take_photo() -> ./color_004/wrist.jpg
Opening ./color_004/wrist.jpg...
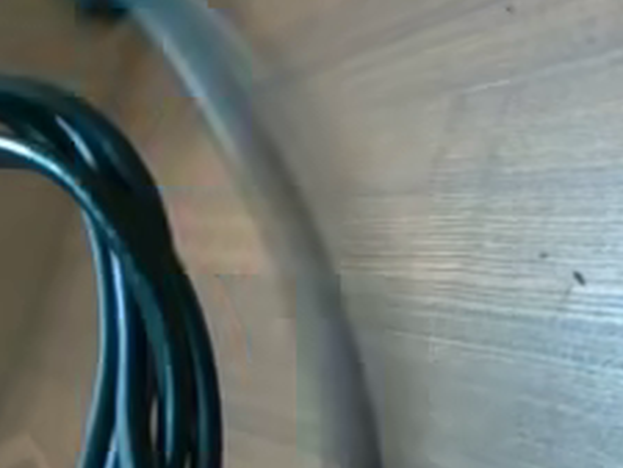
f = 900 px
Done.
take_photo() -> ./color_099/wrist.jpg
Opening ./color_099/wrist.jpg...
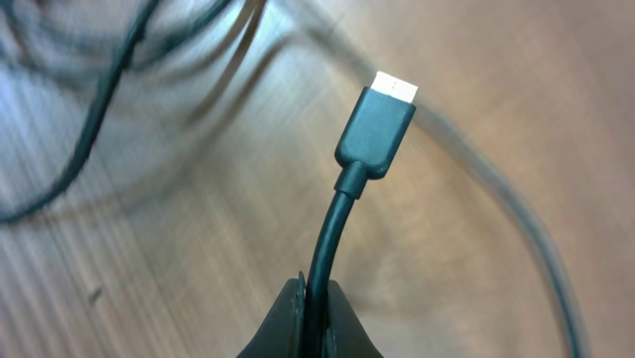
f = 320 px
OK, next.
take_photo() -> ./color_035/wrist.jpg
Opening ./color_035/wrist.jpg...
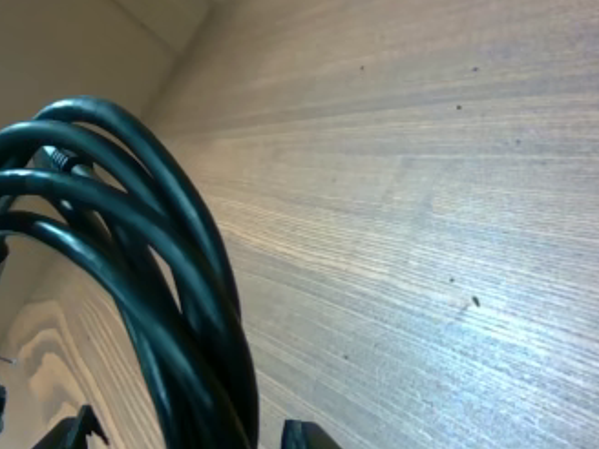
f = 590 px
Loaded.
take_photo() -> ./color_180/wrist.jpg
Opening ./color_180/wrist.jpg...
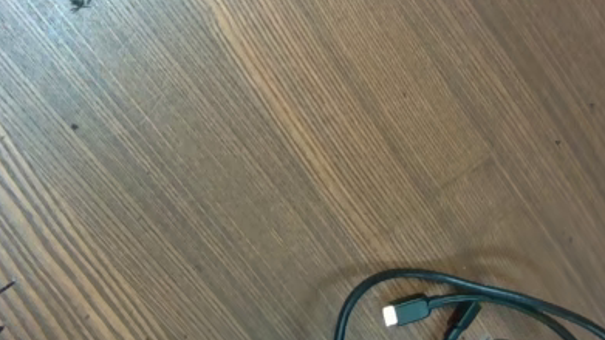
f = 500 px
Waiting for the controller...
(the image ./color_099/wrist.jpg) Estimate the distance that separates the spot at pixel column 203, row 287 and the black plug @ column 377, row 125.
124 millimetres
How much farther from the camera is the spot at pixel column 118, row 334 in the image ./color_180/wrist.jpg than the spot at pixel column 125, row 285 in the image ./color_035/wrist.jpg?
166 millimetres
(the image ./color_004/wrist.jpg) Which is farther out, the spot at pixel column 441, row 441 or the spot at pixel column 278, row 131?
the spot at pixel column 278, row 131
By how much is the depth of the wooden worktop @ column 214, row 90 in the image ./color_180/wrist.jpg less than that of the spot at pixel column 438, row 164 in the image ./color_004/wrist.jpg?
151 millimetres
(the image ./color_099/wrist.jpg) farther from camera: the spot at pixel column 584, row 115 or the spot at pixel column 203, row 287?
the spot at pixel column 584, row 115
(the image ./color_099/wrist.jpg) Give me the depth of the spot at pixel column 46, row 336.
151 millimetres
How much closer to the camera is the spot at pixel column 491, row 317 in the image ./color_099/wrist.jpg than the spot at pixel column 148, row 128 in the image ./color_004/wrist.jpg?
645 millimetres
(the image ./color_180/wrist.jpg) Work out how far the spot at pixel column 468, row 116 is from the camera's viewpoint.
319 millimetres
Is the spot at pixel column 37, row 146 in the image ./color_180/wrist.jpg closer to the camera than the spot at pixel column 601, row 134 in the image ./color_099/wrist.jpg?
no
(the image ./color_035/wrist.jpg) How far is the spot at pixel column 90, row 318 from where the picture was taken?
680 millimetres
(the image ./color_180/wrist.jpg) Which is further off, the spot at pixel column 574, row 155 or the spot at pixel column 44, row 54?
the spot at pixel column 574, row 155
